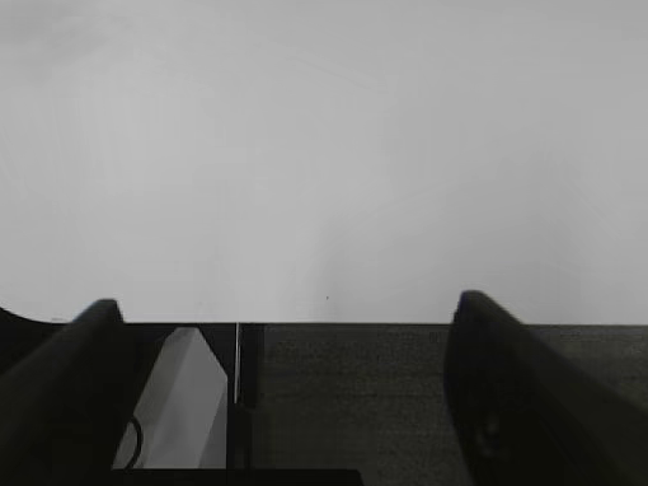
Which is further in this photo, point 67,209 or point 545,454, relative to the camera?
point 67,209

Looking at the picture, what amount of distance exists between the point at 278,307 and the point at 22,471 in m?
0.218

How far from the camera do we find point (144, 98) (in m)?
0.297

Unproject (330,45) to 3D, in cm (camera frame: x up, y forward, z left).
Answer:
(9.5, 29.6, -0.3)

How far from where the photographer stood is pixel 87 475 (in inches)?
3.88

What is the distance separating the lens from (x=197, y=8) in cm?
29.7

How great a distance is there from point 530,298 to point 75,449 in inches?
9.53

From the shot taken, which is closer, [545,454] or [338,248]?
[545,454]

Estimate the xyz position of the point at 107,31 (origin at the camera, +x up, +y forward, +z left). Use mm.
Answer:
(103, 296, 105)

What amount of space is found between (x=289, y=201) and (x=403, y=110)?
0.229 ft

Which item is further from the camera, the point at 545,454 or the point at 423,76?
the point at 423,76

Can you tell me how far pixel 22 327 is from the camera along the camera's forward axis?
11.62 inches

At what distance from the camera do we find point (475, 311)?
0.363 ft

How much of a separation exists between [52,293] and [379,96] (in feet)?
0.596

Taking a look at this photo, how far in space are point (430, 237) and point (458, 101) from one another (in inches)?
2.60

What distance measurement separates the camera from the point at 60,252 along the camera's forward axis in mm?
295

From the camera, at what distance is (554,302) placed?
11.65 inches

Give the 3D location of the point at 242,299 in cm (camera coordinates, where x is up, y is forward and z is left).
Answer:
(-2.7, 29.2, 3.9)

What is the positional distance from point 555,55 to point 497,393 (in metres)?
0.240

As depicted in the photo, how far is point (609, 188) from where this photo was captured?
0.974ft

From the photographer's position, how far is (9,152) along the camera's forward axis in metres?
0.296
